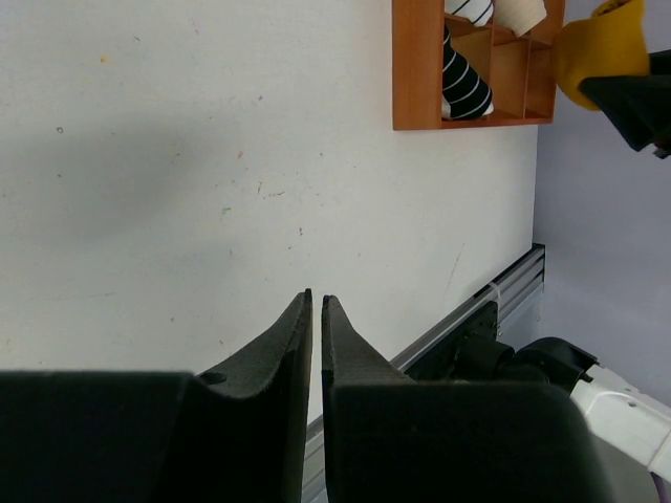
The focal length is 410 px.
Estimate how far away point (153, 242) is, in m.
0.250
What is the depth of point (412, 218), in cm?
43.1
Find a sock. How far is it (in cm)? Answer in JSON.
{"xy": [467, 93], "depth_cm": 37.0}
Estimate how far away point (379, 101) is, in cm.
36.2
